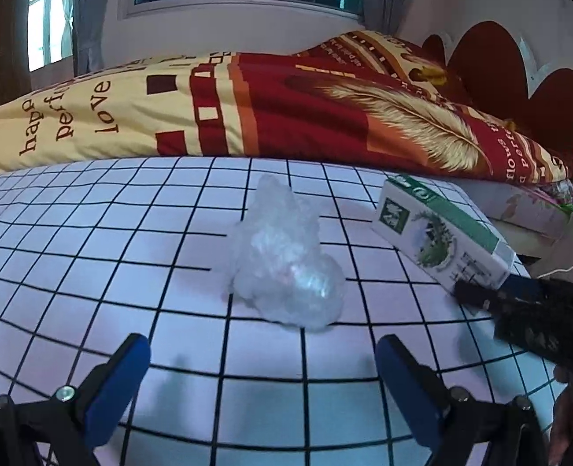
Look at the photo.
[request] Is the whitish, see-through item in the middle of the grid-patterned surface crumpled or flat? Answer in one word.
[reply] Crumpled
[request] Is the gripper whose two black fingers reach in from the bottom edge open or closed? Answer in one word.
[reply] Open
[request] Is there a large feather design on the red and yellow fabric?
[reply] Yes, there is.
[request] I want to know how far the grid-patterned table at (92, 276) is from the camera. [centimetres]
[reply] roughly 16.1 cm
